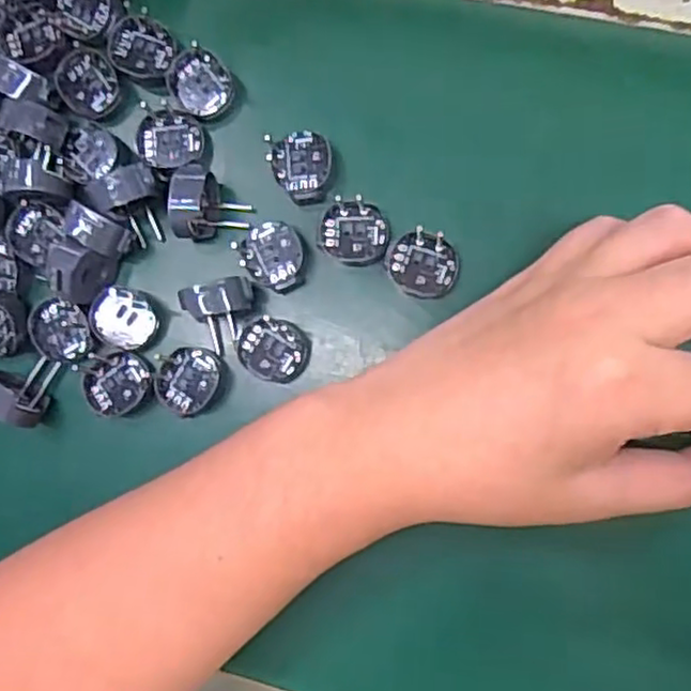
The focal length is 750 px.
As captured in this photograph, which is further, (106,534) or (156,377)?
(156,377)

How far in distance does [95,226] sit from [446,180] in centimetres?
14.5

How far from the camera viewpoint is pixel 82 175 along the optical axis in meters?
0.32

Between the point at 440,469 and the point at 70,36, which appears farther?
the point at 70,36

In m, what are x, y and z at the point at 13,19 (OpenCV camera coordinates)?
(-0.143, -0.141, 0.322)

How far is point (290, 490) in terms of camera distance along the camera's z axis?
0.25 meters

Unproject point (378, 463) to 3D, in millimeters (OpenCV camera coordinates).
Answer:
(11, 39, 247)

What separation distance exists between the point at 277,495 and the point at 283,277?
0.315ft

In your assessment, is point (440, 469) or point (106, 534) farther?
point (106, 534)

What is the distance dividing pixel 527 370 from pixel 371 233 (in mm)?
99

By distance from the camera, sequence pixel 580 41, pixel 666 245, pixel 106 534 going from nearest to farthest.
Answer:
pixel 666 245 < pixel 106 534 < pixel 580 41

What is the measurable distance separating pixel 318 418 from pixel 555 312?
0.286ft

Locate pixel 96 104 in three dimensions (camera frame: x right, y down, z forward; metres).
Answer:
(-0.106, -0.103, 0.317)

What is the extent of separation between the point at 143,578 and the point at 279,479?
0.06m

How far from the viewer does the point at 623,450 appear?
0.25m

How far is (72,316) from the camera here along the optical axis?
1.034 feet

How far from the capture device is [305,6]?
1.036 ft

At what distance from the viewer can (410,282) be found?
29.7 centimetres

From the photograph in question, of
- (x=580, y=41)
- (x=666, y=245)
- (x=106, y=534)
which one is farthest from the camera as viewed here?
(x=580, y=41)

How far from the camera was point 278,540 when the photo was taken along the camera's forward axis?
24.9 centimetres

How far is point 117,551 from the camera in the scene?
10.41 inches

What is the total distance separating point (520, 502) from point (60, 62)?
0.26 m

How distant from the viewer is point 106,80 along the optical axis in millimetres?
317
